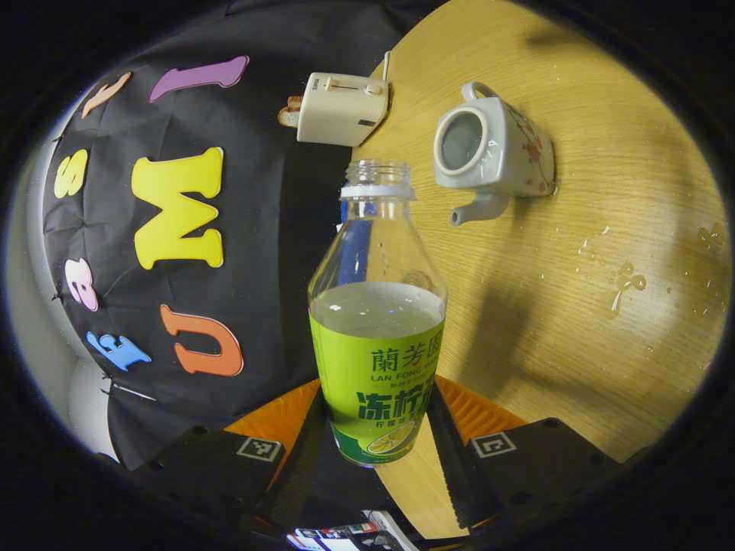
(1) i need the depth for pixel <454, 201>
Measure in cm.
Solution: 25.5
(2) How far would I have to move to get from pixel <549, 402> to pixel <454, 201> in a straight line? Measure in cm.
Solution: 25.6
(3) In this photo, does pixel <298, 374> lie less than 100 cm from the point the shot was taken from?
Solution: yep
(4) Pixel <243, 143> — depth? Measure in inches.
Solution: 17.7
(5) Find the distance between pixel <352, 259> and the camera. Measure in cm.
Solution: 9.2
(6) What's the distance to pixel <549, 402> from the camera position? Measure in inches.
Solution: 5.2
